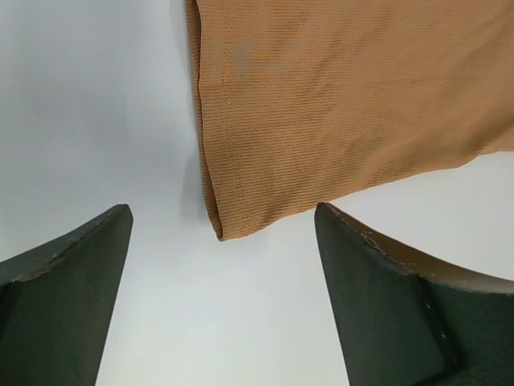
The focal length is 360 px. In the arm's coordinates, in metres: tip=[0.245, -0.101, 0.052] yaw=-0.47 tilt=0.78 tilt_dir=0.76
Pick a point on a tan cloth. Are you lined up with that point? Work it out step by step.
Tan cloth: at (355, 67)
Where the gripper would land, going straight down: (196, 190)
Error right in the picture ≈ 0.095 m
Error up in the picture ≈ 0.066 m
Picture right, in the arm's axes = (cos(yaw), sin(yaw)) = (cos(-0.47), sin(-0.47)) = (0.892, -0.453)
Picture up, in the arm's axes = (-sin(yaw), cos(yaw)) = (0.453, 0.892)
Move = error right * picture right + error up * picture up = 0.095 * (0.892, -0.453) + 0.066 * (0.453, 0.892) = (0.115, 0.016) m
New position = tip + move = (0.245, -0.101) + (0.115, 0.016) = (0.360, -0.085) m
Length of the move = sqrt(0.115^2 + 0.016^2) = 0.116 m
Lined up (within 0.02 m)? 0.116 >= 0.02, so no
